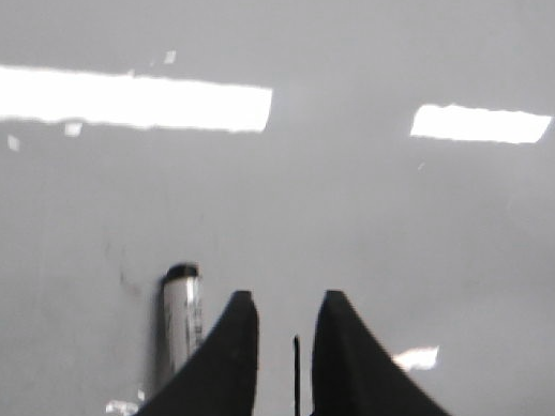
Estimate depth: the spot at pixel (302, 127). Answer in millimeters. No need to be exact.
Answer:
Around 289 mm.
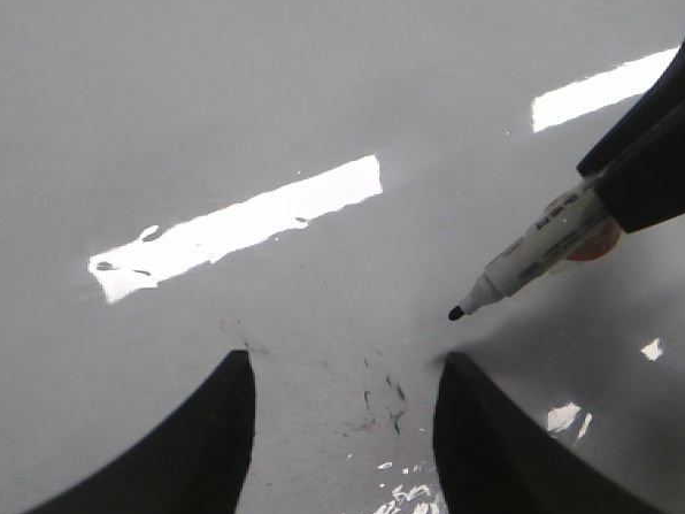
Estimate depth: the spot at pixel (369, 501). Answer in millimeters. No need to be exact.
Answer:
Around 227 mm.
